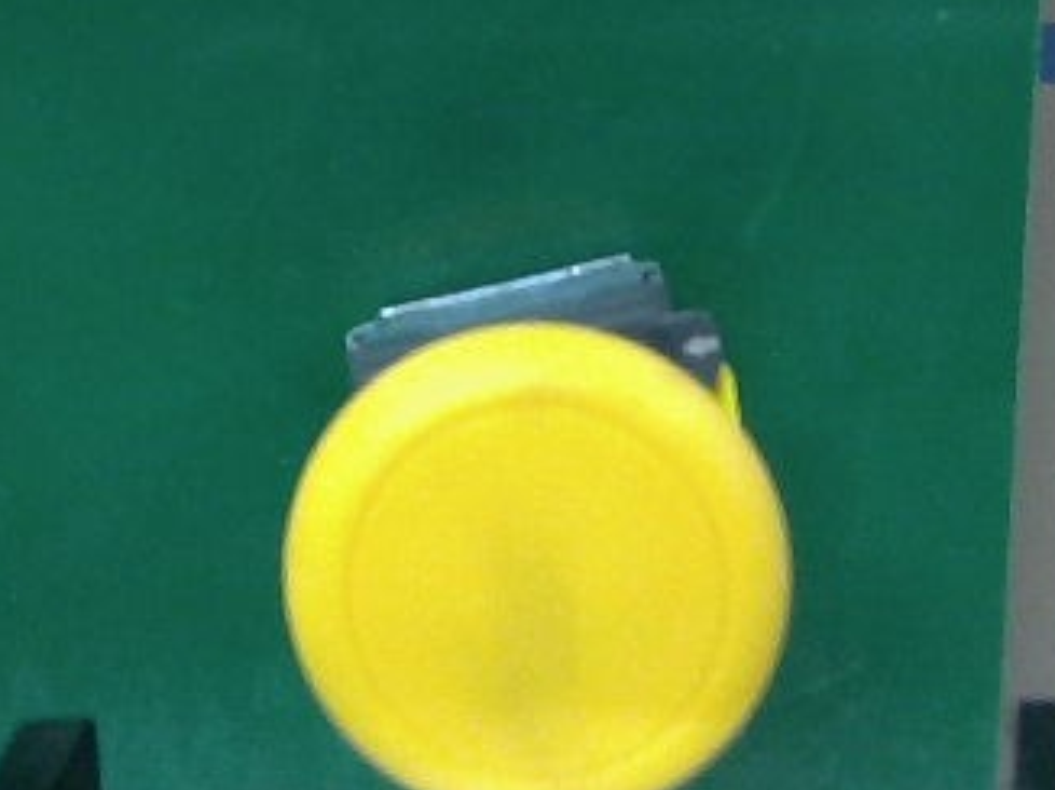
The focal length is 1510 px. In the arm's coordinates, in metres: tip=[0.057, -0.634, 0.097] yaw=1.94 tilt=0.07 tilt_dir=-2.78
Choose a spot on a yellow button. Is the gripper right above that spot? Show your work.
Yellow button: pixel (542, 542)
Where the gripper would land: (547, 743)
Error right in the picture ≈ -0.002 m
Error up in the picture ≈ 0.025 m
Picture right, in the arm's axes = (cos(yaw), sin(yaw)) = (cos(1.94), sin(1.94)) = (-0.361, 0.933)
Picture up, in the arm's axes = (-sin(yaw), cos(yaw)) = (-0.933, -0.361)
Move = error right * picture right + error up * picture up = -0.002 * (-0.361, 0.933) + 0.025 * (-0.933, -0.361) = (-0.023, -0.011) m
Target = tip + move = (0.057, -0.634) + (-0.023, -0.011) = (0.034, -0.645) m
Distance to move = sqrt((-0.023)^2 + (-0.011)^2) = 0.025 m
Lined up (within 0.02 m)? 0.025 >= 0.02, so no
